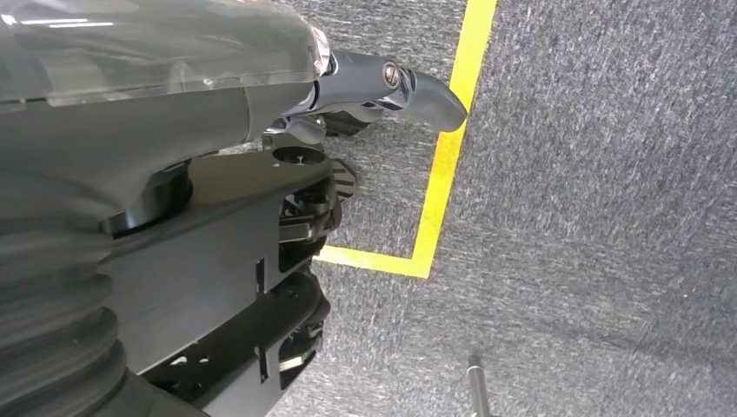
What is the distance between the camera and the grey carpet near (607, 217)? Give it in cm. ~54 centimeters
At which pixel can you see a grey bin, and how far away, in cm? I'd need a view that shows the grey bin, and this one doesn't.
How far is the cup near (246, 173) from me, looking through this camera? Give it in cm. I can't see the cup here.
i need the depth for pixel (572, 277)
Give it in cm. ~60 centimeters
